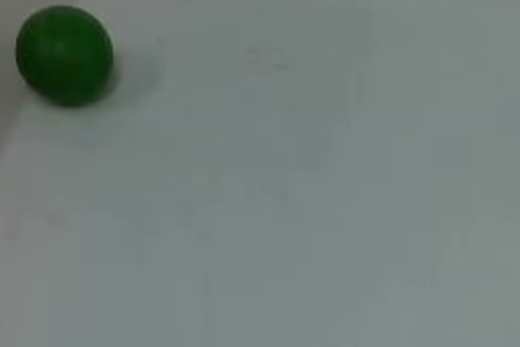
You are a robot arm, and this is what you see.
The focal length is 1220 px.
Q: Where would you grab the green ball, its right or left side, to pull it out toward the nearest side edge of the image?
1: right
2: left
A: 2
Q: Suppose a robot must pull the green ball, not push it, so it lines up with the image centre. Which side of the green ball should the gripper hold, right or left?
1: left
2: right
A: 2
